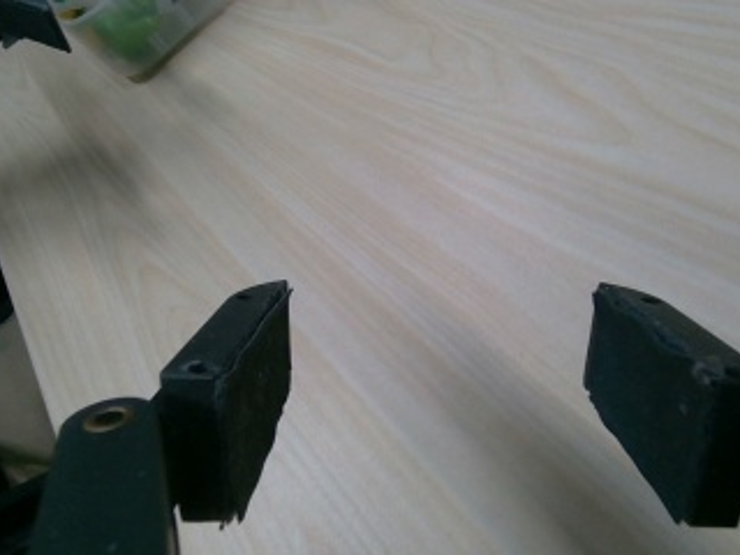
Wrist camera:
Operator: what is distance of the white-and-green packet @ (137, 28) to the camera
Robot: about 32.6 centimetres
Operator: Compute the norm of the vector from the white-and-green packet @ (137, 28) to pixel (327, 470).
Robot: about 30.7 centimetres
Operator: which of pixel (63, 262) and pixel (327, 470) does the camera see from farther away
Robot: pixel (63, 262)
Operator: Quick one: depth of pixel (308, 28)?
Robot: about 30.1 centimetres
